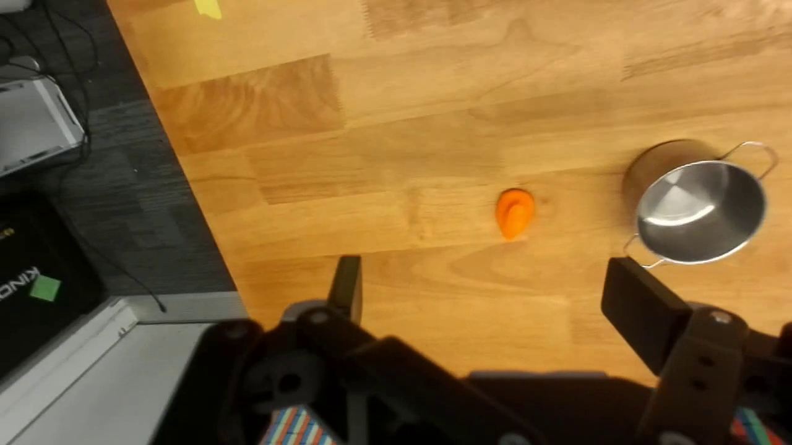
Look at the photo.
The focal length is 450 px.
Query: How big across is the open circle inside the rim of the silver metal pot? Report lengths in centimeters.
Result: 9.2
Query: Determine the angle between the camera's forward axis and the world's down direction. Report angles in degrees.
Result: 32
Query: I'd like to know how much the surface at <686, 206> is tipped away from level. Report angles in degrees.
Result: 3
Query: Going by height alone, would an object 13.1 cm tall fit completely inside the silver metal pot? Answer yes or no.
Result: no
